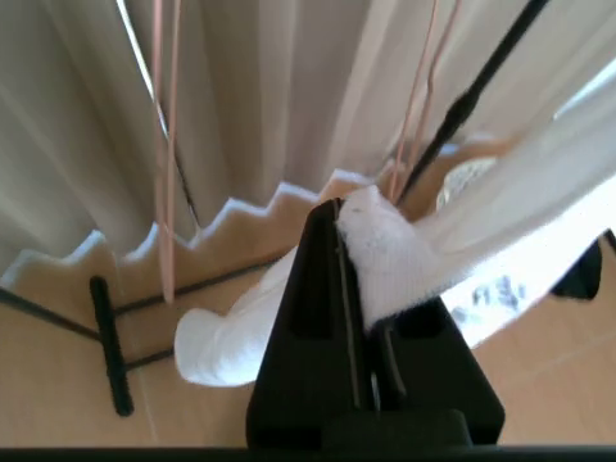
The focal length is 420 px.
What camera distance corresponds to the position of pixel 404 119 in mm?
1258

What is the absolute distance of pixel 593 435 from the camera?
128.0 centimetres

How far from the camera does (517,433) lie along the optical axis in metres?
1.253

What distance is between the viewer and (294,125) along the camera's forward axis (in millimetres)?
1162

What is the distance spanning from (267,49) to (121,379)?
37.68 inches

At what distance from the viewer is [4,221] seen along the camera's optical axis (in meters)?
1.046

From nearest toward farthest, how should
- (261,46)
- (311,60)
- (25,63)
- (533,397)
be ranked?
(25,63), (261,46), (311,60), (533,397)

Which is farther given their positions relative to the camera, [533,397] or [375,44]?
[533,397]

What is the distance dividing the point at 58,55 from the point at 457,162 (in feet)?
4.476

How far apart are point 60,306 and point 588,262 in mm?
1509

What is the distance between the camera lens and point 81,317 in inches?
49.56

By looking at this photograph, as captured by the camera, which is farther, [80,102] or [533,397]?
[533,397]

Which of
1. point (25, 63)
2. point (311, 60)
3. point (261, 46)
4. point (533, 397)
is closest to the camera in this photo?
point (25, 63)

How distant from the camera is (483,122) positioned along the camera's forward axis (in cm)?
150.6

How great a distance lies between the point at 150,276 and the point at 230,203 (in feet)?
1.150

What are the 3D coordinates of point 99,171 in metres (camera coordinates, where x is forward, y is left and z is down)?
(0.970, 0.477, -0.137)

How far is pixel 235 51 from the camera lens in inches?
31.64

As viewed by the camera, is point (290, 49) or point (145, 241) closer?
point (290, 49)

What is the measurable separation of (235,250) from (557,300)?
1.131 metres

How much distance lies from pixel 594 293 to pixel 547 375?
381 millimetres

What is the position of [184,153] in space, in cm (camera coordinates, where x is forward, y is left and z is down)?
(97.7, 28.5, -17.9)

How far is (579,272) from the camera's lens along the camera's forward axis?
3.601ft

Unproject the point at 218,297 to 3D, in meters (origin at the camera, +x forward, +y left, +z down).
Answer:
(1.327, 0.279, 0.207)
